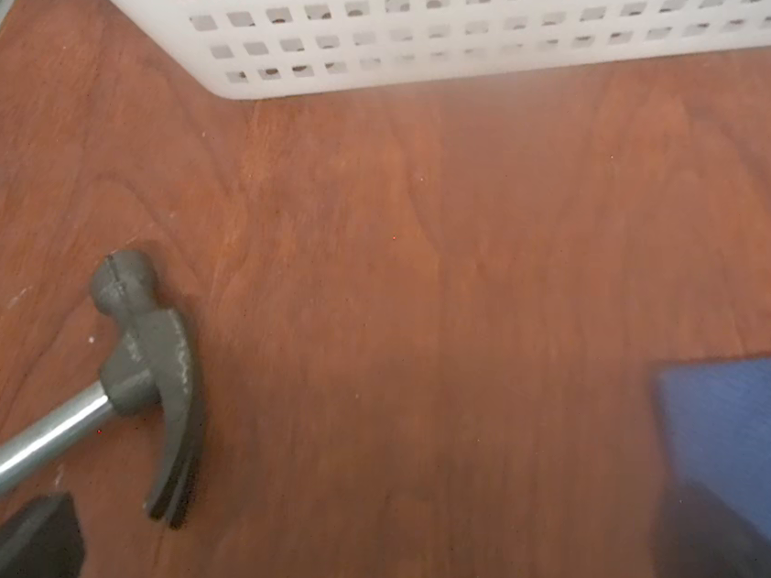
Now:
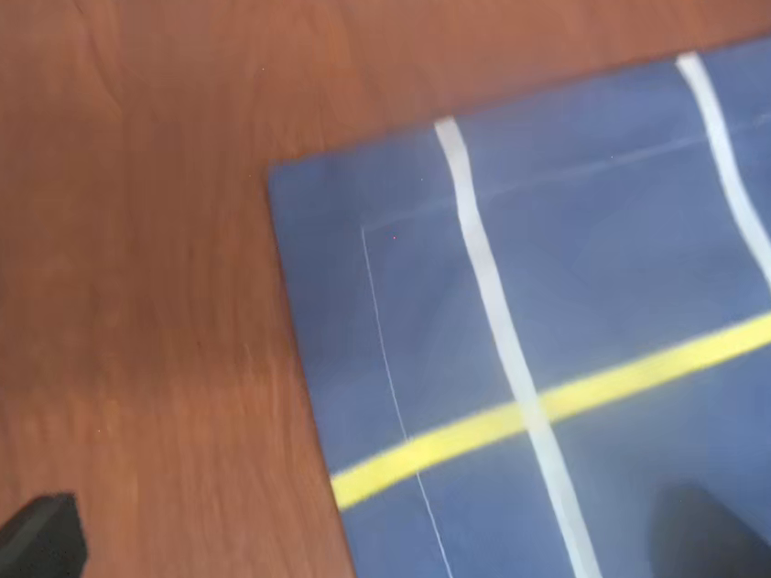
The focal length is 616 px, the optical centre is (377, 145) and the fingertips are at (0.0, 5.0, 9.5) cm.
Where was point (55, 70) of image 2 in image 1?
[363, 201]
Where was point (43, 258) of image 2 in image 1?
[321, 449]
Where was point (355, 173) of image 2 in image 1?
out of view
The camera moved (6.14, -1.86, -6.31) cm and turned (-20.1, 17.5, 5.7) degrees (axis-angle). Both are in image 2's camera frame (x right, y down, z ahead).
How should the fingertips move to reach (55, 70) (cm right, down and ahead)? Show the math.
In image 1: (363, 201)
Lens distortion: small
Without the rotation = (363, 201) rotated by (20.1, -17.5, -5.7) degrees = (157, -12)
Disparity in x = 157 − 55 = 102 px
Pixels from centre = 157 − 377 = -220 px
Depth = (focal length × move right − pixels from centre × move ahead) ÷ disparity = (616 × 6.14 − (-220) × (-6.31)) ÷ 102 = (3782.24 − 1388.2) ÷ 102 = 2394.04 ÷ 102 = 23.5 cm
Right of the camera ≈ -12.4 cm
Down from the camera ≈ -2.7 cm
Offset = (right, down, depth) − fingertips = (-12.4, -2.7, 23.5) − (0.0, 5.0, 9.5) = (-12.4, -7.7, 14.0) cm
Between the fingers? no
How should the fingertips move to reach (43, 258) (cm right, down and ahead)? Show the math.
In image 1: (321, 449)
Lens distortion: small
Without the rotation = (321, 449) rotated by (20.1, -17.5, -5.7) degrees = (155, 235)
Disparity in x = 155 − 43 = 112 px
Pixels from centre = 155 − 377 = -222 px
Depth = (focal length × move right − pixels from centre × move ahead) ÷ disparity = (616 × 6.14 − (-222) × (-6.31)) ÷ 112 = (3782.24 − 1400.82) ÷ 112 = 2381.42 ÷ 112 = 21.3 cm
Right of the camera ≈ -11.6 cm
Down from the camera ≈ 3.7 cm
Offset = (right, down, depth) − fingertips = (-11.6, 3.7, 21.3) − (0.0, 5.0, 9.5) = (-11.6, -1.3, 11.8) cm
Between the fingers? no
